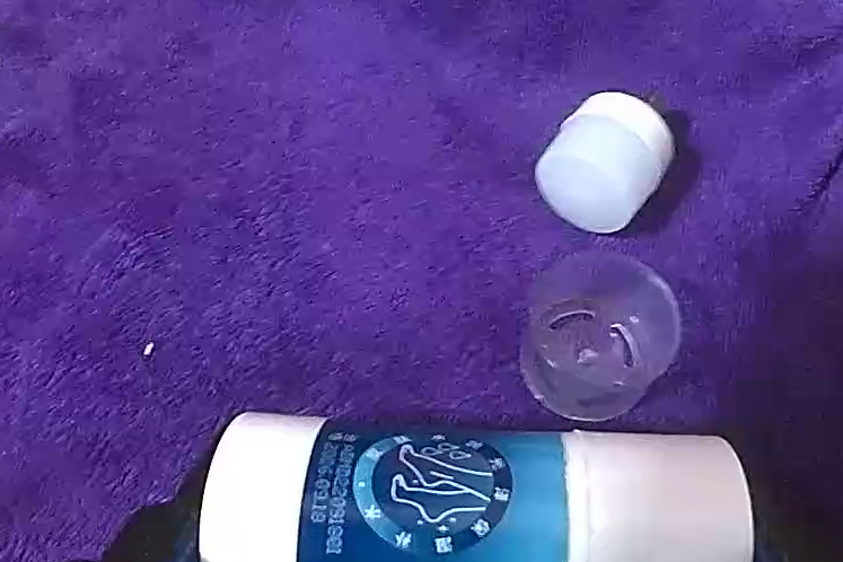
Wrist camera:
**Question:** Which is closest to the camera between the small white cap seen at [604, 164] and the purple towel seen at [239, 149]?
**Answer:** small white cap

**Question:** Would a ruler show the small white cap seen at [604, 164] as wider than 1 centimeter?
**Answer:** yes

